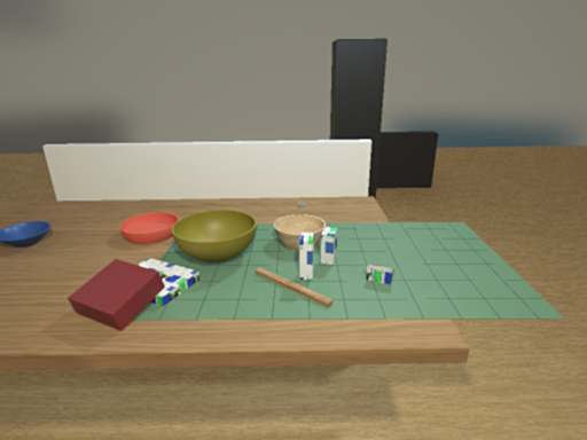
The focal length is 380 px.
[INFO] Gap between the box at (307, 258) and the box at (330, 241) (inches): 1.3 inches
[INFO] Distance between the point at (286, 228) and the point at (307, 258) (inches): 7.5 inches
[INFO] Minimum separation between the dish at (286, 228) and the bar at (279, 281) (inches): 3.6 inches
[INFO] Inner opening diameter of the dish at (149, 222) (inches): 4.7 inches
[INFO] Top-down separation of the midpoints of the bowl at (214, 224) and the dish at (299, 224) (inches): 6.8 inches
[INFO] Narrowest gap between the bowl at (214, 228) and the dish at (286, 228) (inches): 1.6 inches
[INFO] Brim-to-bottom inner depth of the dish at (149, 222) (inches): 0.8 inches
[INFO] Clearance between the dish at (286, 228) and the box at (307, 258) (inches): 2.6 inches
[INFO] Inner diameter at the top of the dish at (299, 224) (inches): 4.0 inches
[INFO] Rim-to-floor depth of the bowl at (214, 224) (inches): 2.4 inches
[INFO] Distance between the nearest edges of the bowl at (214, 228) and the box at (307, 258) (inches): 3.9 inches
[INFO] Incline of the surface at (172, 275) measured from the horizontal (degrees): 0 deg
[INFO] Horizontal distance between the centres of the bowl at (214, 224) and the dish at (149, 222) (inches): 7.9 inches
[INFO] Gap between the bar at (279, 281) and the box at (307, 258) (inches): 1.0 inches
